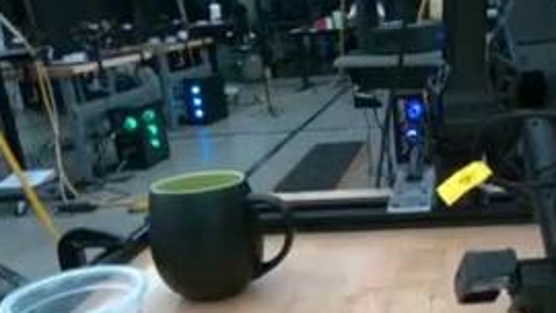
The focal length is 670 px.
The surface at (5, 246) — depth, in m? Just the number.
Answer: 3.558
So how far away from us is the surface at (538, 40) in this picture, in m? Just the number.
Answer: 0.436
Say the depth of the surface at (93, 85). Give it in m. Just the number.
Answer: 4.565
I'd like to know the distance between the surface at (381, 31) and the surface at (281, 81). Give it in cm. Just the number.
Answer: 450.1
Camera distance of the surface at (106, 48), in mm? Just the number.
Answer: 4285
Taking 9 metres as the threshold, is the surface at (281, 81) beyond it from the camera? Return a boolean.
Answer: false
